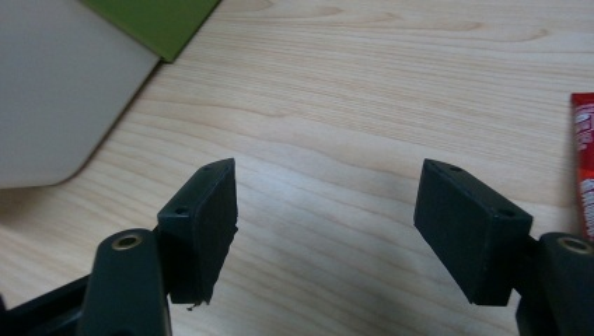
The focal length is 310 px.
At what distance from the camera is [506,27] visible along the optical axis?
17.2 centimetres

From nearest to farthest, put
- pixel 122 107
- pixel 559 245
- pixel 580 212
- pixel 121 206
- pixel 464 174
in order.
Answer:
1. pixel 559 245
2. pixel 464 174
3. pixel 580 212
4. pixel 121 206
5. pixel 122 107

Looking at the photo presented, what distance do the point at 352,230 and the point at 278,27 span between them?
145 mm

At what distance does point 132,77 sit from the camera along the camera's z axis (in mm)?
172

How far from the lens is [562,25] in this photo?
0.167m

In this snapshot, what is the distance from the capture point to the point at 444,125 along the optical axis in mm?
143

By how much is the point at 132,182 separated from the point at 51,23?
75 millimetres

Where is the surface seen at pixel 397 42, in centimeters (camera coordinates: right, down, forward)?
(5.9, -7.3, 17.7)

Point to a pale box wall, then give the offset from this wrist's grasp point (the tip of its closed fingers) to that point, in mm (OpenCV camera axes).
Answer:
(56, 90), offset (-116, -41, 23)

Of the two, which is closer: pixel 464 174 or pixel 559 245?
pixel 559 245

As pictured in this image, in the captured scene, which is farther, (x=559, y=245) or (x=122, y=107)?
(x=122, y=107)

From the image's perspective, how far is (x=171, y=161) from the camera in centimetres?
15.3

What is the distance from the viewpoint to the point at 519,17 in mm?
176

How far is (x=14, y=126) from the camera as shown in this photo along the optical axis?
4.86 inches

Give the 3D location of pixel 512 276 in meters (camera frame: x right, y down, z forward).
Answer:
(0.049, 0.025, 0.068)

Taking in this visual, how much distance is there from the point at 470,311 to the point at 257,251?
0.079m

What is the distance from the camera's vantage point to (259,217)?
5.16 inches

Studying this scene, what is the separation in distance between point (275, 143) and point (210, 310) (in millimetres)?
78

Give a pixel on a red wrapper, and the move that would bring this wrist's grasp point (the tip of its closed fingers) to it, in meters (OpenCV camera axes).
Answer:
(582, 153), offset (0.109, -0.012, 0.012)
